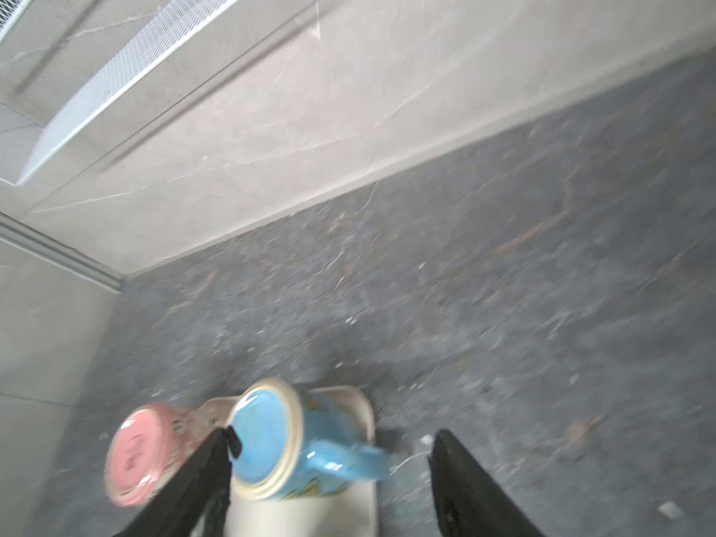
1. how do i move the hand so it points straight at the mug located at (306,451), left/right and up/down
Left: 0.7 inches, then down: 5.6 inches.
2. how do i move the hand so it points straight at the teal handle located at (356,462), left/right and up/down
Right: 0.9 inches, then down: 6.4 inches.
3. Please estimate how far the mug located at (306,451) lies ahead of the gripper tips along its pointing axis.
3.7 inches.
